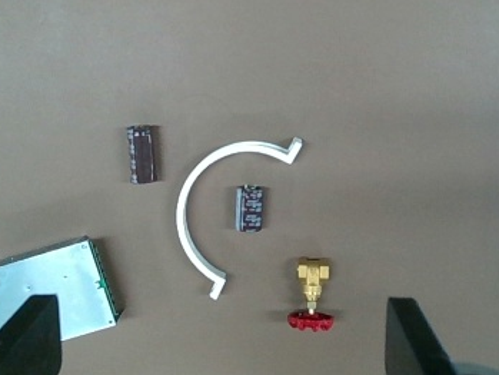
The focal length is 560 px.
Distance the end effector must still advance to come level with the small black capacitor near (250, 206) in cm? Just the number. 43.4
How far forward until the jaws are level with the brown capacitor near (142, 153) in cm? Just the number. 43.4
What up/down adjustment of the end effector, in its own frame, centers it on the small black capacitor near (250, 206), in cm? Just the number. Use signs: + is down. 7.3
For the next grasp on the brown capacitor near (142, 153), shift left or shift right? left
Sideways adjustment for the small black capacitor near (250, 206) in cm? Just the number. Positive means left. -0.2
